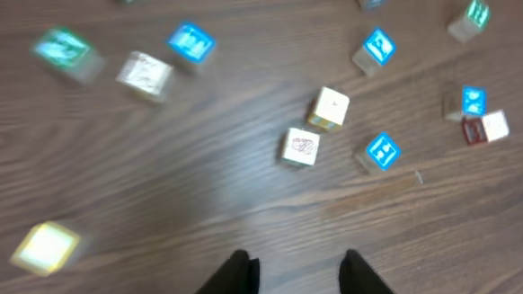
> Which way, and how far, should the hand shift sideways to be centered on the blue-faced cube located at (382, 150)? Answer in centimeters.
Close to 9.7 centimeters right.
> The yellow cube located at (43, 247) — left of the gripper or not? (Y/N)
Y.
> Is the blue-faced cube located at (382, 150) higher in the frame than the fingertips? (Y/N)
Y.
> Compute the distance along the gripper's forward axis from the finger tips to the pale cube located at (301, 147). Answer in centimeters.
Looks like 18.8 centimeters.
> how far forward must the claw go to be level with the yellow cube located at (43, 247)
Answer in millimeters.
Close to 101 millimeters.
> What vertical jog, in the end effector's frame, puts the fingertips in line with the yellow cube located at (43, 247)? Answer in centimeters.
Shift 8.6 centimeters down.
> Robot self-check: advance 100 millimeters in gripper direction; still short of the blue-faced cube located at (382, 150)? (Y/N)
Y.
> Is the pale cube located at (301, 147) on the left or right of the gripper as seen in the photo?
Hmm, right.
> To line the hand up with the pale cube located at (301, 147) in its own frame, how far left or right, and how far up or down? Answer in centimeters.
Shift 1.3 centimeters right and 3.8 centimeters down.
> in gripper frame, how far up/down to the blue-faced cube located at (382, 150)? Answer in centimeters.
The gripper should go 4.9 centimeters down.
